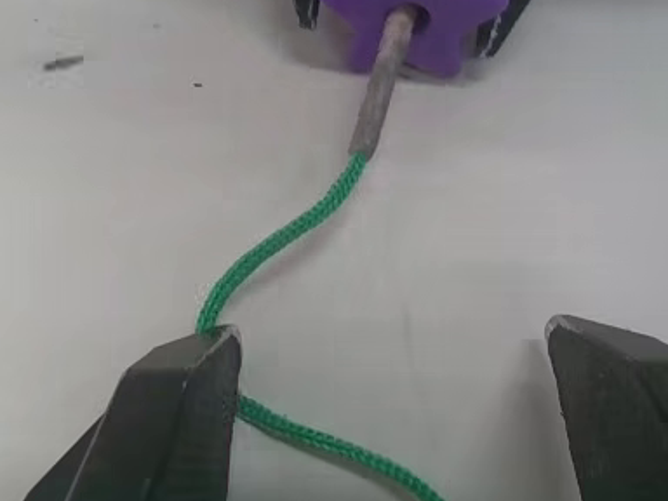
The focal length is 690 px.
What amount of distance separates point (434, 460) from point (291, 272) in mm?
36

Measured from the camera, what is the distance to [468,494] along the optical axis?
9.3 cm

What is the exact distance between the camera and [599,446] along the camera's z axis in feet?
0.258

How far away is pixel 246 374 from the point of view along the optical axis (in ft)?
0.328

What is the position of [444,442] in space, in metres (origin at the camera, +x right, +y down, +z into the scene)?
(0.016, 0.027, 0.096)

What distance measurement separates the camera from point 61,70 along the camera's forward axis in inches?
5.01

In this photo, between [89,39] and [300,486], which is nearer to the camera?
[300,486]

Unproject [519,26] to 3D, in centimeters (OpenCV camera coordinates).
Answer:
(3.7, -4.4, 13.7)

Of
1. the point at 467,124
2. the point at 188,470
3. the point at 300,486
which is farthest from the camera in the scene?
the point at 467,124

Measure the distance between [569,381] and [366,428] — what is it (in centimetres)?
2.9

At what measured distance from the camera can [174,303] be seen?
0.103 meters

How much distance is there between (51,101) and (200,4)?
0.035 m

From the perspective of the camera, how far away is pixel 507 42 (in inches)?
5.32

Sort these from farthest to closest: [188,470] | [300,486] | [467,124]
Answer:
[467,124] → [300,486] → [188,470]

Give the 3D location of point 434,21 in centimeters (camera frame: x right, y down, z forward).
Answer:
(1.7, -3.8, 11.6)

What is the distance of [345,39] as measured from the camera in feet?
0.435

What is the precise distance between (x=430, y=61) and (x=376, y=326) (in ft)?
0.167

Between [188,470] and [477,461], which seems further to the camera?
[477,461]

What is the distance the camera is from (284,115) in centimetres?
12.2

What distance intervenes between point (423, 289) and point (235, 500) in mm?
42

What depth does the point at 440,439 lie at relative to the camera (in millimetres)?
97

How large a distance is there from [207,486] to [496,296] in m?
0.055
